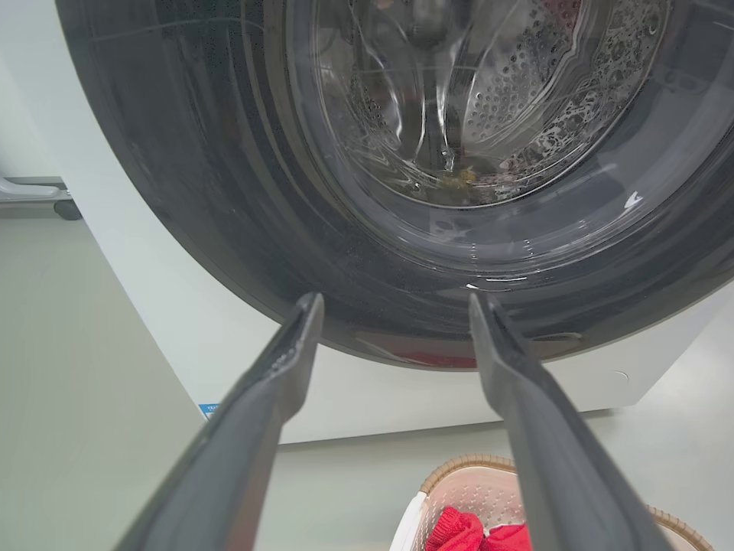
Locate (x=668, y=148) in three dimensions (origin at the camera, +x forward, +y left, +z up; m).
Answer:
(0.268, -0.229, 0.097)

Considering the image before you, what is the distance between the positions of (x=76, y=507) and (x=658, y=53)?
711 millimetres

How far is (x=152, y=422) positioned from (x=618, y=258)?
0.577m

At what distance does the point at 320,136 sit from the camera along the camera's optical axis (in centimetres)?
26.7

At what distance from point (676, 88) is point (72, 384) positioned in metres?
0.754

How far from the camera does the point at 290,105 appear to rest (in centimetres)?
24.2

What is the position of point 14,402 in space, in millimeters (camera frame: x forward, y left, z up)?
(508, 473, -170)

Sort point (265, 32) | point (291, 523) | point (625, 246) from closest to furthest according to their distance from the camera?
point (265, 32)
point (625, 246)
point (291, 523)

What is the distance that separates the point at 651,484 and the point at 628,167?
47.3cm

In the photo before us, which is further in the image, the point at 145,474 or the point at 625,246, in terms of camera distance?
the point at 145,474

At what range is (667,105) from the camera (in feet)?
0.861

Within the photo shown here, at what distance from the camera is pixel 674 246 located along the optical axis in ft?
0.940

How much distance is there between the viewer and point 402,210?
322 millimetres

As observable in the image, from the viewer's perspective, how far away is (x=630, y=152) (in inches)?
11.27

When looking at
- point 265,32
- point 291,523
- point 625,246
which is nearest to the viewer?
point 265,32

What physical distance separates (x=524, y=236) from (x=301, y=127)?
0.661ft

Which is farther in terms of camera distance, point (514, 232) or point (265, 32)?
point (514, 232)

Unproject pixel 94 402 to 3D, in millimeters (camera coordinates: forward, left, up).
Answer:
(519, 371, -174)

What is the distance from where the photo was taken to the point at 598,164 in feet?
0.989

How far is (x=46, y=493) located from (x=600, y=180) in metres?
0.673

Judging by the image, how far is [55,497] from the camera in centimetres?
42.9

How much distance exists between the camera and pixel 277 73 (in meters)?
0.225

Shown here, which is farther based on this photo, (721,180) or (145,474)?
(145,474)
